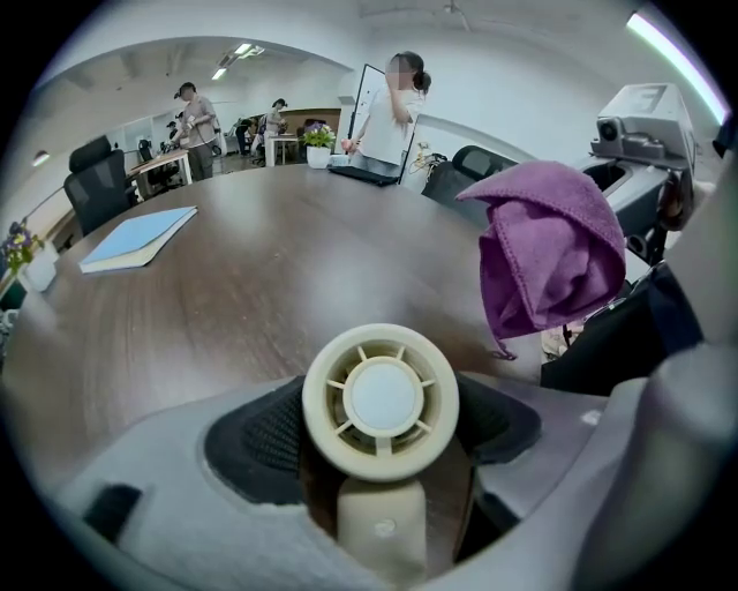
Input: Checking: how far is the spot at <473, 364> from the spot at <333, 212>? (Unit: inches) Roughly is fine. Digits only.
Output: 11
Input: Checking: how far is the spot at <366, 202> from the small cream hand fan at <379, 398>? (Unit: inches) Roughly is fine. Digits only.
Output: 14
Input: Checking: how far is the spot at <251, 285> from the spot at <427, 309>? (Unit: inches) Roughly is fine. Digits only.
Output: 7
